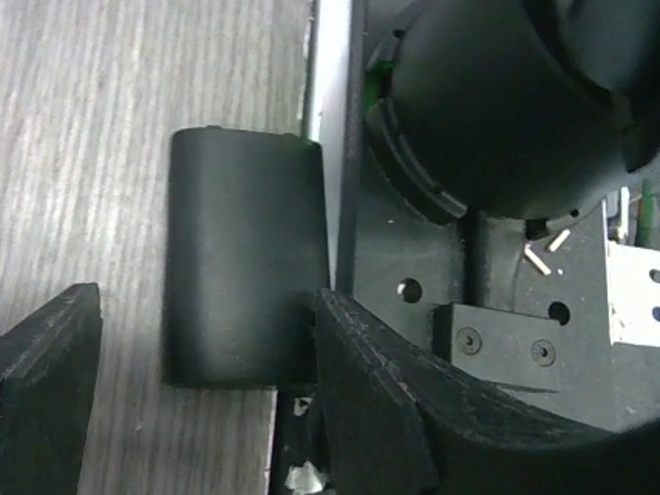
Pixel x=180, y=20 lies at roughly 17 cm from the camera.
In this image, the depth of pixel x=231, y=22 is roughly 18 cm.
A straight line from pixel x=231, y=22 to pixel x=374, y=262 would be 8 cm long.
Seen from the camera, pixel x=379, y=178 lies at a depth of 17 cm.
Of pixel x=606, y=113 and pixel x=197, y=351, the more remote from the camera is pixel x=197, y=351.
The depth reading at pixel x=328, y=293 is 14 cm.
